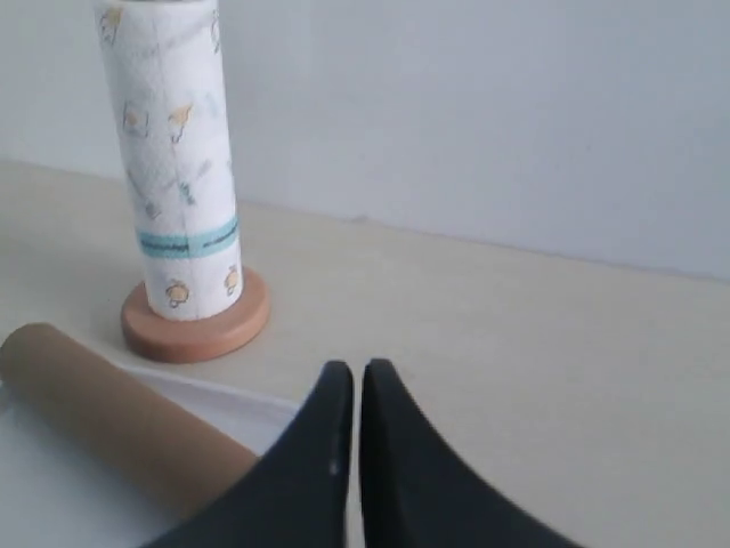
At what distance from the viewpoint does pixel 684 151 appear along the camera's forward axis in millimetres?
528

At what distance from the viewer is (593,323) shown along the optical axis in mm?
525

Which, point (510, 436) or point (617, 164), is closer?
point (510, 436)

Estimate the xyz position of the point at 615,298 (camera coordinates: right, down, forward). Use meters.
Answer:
(0.249, 0.047, 0.559)

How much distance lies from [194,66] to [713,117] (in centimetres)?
44.5

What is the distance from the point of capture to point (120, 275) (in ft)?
1.888

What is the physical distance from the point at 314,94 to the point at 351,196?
124 mm

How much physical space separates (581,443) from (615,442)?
0.025 m

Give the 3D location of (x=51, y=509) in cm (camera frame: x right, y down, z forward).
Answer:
(-19.1, 15.9, 34.8)

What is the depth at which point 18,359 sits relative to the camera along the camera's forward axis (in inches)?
16.21

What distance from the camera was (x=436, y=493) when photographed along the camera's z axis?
2.78 inches

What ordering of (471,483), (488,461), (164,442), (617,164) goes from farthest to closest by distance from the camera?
1. (617,164)
2. (488,461)
3. (164,442)
4. (471,483)

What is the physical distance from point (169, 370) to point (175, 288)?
0.067 metres

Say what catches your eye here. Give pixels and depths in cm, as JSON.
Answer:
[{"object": "roll", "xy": [172, 148], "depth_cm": 40.4}, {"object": "tube", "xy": [114, 416], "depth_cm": 35.9}]

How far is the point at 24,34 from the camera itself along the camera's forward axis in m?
0.708

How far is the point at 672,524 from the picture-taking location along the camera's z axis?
0.352 m

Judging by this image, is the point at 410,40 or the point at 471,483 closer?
the point at 471,483

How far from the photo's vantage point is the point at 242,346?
0.484m
